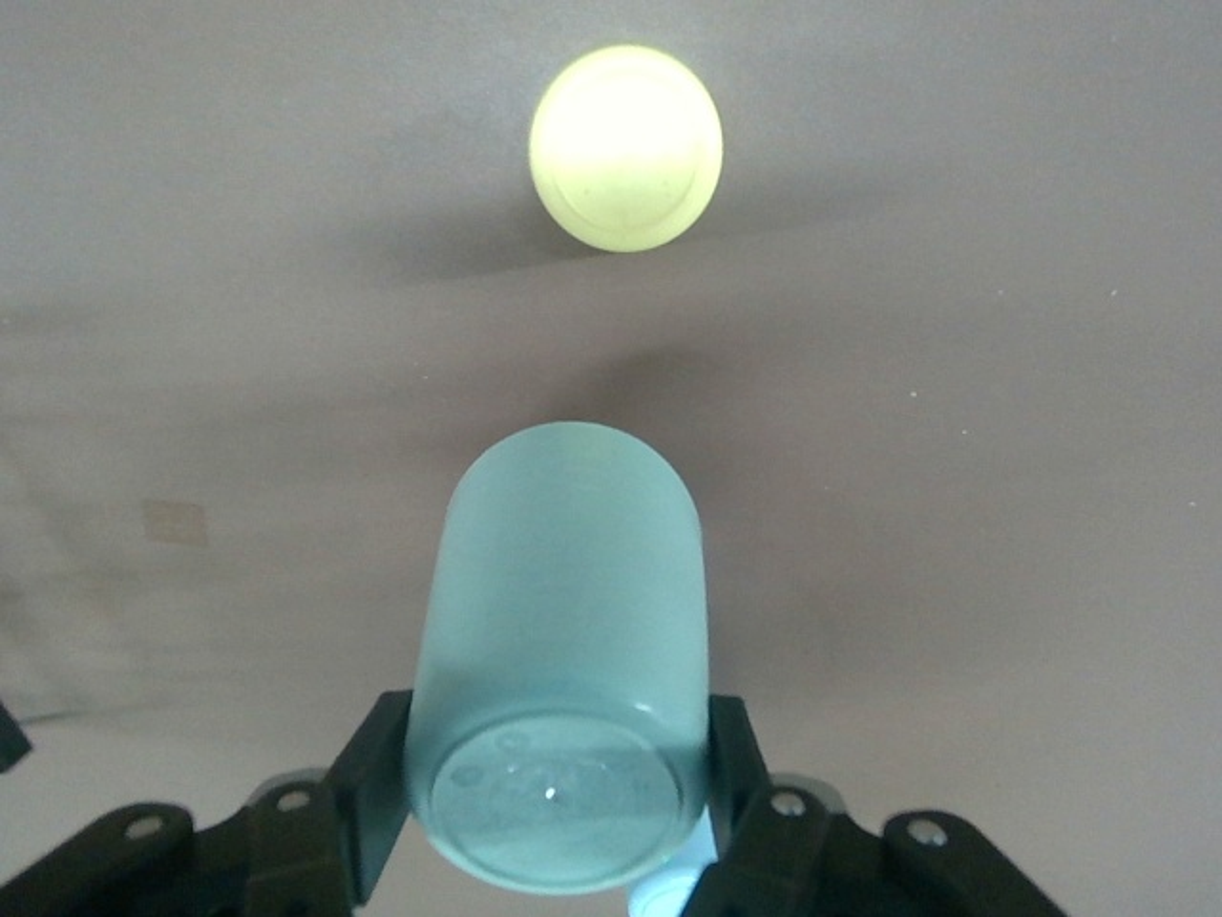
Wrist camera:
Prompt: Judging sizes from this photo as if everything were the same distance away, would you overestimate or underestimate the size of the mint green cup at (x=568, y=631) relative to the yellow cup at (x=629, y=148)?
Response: overestimate

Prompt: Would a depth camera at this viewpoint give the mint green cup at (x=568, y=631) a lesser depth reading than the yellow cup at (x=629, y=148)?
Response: yes

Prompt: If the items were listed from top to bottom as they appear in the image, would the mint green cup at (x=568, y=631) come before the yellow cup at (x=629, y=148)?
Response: no

